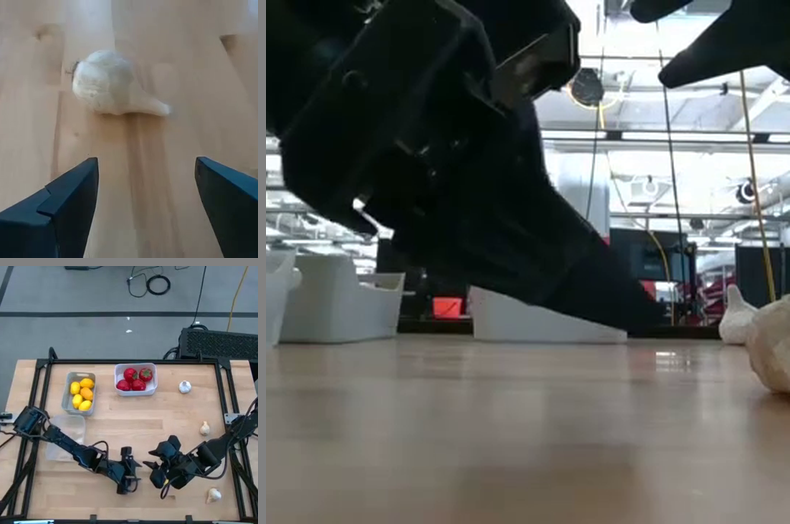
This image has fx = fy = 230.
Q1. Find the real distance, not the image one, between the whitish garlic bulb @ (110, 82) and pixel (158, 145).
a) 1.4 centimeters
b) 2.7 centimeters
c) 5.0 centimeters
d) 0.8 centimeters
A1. c

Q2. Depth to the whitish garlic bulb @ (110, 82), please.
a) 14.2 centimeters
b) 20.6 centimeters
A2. a

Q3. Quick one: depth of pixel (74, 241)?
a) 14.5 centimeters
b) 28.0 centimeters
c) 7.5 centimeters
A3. c

